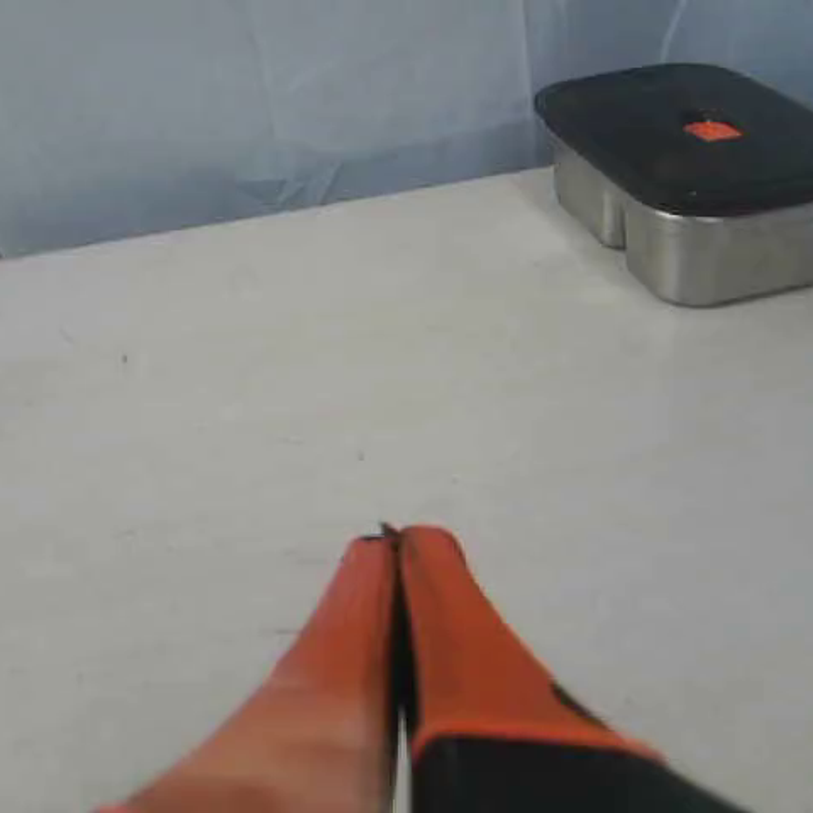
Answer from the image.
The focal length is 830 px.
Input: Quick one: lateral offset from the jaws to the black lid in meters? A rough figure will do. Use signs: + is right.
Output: 0.18
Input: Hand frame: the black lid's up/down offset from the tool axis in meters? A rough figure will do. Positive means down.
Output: -0.01
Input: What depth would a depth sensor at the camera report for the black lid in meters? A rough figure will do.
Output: 0.46
